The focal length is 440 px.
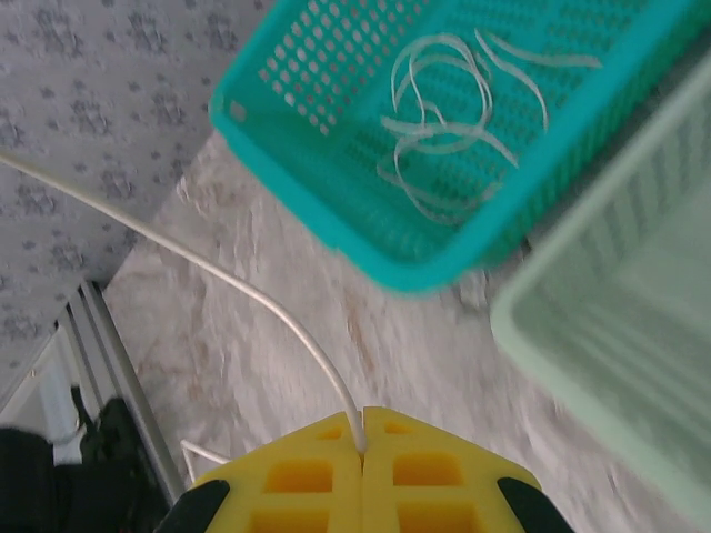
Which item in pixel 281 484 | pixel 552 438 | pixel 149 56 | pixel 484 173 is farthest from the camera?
pixel 149 56

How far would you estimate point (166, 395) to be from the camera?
414 millimetres

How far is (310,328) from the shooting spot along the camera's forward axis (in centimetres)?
34.4

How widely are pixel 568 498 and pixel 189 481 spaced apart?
29.5cm

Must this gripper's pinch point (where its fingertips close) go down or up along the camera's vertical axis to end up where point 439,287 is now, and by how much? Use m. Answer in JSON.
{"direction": "up", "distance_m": 0.027}

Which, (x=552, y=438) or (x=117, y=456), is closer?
(x=552, y=438)

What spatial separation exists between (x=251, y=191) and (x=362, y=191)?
0.154 meters

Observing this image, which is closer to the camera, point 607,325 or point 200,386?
point 607,325

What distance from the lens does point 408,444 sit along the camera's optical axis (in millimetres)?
74

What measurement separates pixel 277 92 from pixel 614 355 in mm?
302

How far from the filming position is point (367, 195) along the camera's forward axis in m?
0.330

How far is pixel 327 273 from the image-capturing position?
1.155 feet

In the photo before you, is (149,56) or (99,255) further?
(99,255)

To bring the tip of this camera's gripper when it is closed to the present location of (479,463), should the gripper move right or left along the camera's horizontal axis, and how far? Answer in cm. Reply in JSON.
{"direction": "right", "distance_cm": 1.8}

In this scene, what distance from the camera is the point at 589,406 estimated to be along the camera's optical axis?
0.505ft

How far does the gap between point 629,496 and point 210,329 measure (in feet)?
1.119

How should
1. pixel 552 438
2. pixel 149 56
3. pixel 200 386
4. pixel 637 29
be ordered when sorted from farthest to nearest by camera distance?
1. pixel 149 56
2. pixel 200 386
3. pixel 552 438
4. pixel 637 29

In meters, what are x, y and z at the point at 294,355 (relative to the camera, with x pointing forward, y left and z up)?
(0.343, 0.049, -0.070)

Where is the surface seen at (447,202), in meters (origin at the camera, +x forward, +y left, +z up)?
(0.307, -0.064, 0.046)

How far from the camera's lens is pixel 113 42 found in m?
0.472

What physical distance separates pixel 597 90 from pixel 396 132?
0.203m

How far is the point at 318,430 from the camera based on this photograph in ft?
0.265

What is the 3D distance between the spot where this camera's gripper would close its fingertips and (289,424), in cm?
25.1

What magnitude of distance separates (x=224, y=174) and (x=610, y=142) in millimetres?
371

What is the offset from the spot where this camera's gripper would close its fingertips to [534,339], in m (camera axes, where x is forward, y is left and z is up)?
(0.085, -0.072, 0.006)

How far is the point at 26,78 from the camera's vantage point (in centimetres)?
44.2

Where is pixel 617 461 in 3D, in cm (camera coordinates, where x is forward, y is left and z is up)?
(21.1, -12.8, -9.6)
